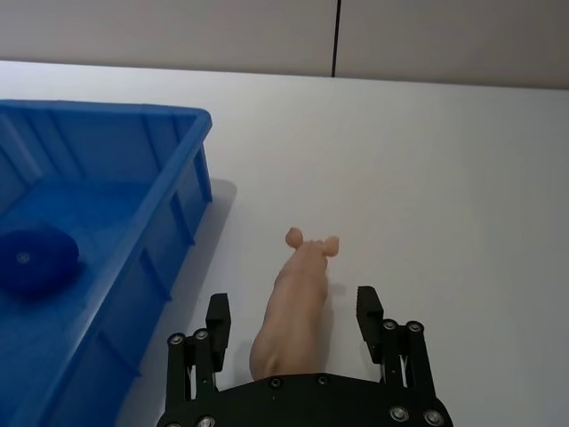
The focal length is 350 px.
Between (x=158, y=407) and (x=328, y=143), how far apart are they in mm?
271

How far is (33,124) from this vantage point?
0.27 metres

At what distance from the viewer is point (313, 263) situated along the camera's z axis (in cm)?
18.4

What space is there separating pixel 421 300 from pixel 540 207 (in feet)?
0.49

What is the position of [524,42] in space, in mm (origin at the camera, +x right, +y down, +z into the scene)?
(284, -202, 408)

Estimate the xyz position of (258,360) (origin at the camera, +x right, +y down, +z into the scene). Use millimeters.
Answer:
(-10, 63, 149)

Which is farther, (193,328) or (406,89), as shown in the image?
(406,89)

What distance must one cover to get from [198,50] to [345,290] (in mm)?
396

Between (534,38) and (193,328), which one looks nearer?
(193,328)

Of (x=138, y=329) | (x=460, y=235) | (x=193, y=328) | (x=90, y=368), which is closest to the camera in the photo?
(x=90, y=368)

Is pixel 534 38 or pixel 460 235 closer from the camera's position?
pixel 460 235

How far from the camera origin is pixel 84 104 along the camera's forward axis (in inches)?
10.26

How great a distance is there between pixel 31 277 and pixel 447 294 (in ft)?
0.86

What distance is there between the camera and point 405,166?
1.075ft

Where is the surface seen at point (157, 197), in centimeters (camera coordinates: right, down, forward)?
(-6.8, -0.9, 19.0)

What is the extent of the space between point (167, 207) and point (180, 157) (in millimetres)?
34

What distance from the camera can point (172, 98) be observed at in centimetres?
42.6

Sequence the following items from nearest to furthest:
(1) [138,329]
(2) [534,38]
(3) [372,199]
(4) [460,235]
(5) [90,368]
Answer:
1. (5) [90,368]
2. (1) [138,329]
3. (4) [460,235]
4. (3) [372,199]
5. (2) [534,38]

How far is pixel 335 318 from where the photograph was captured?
214mm

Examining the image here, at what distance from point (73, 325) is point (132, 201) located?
170mm

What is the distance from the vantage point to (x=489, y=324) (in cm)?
21.1

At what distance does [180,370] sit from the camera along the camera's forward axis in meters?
0.13

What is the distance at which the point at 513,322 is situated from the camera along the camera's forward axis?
0.21m
